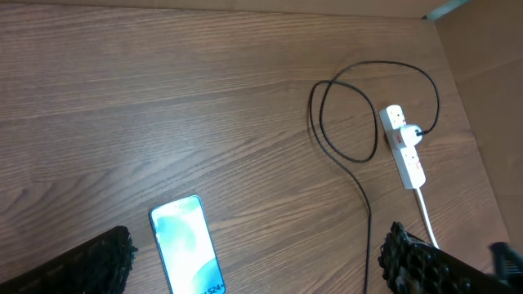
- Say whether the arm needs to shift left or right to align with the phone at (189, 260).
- left
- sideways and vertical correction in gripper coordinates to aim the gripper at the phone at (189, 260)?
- 4.2 in left and 9.9 in down
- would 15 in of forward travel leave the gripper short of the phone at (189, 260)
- no
